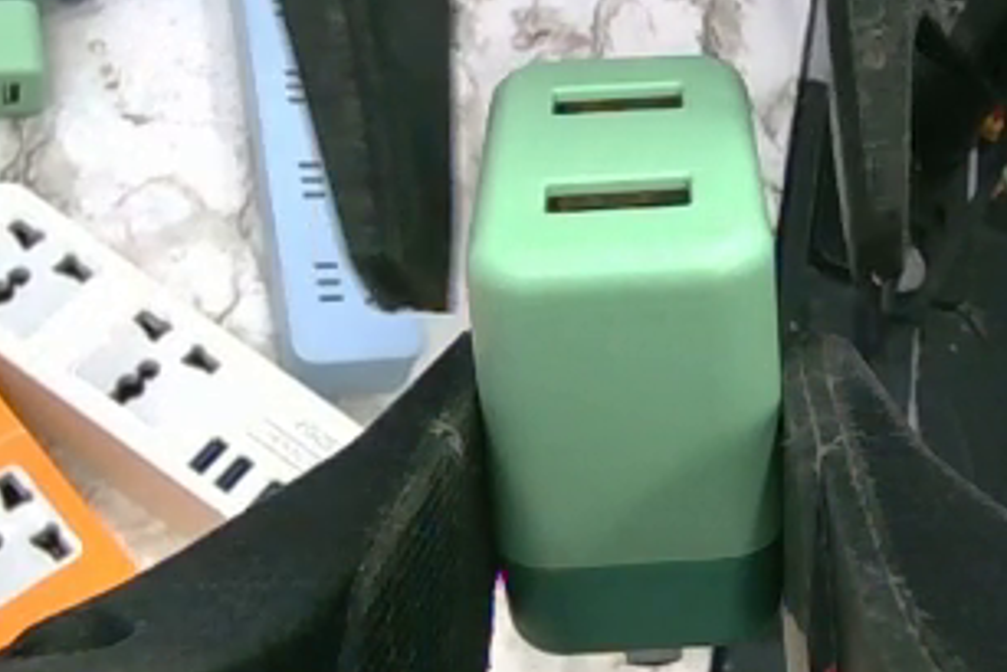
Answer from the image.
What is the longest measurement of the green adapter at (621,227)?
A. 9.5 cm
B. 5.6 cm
B.
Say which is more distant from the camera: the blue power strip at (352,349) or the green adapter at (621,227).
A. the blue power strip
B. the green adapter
A.
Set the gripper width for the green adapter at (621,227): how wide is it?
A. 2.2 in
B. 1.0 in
B.
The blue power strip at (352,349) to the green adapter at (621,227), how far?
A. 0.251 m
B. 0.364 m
B.
